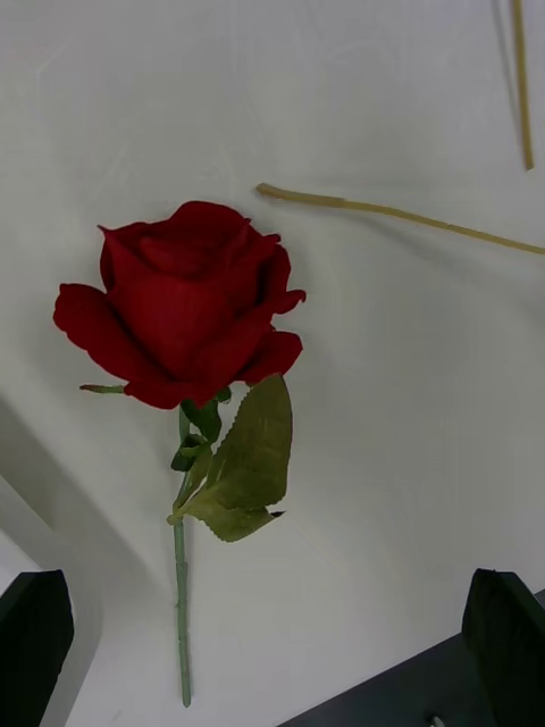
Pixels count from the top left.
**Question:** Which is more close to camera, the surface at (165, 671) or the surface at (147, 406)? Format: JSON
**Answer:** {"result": "surface at (147, 406)"}

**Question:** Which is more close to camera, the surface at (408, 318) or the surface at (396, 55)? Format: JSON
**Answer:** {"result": "surface at (396, 55)"}

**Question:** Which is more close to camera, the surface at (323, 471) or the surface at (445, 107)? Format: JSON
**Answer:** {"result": "surface at (445, 107)"}

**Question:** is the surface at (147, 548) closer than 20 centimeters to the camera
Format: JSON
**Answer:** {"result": false}

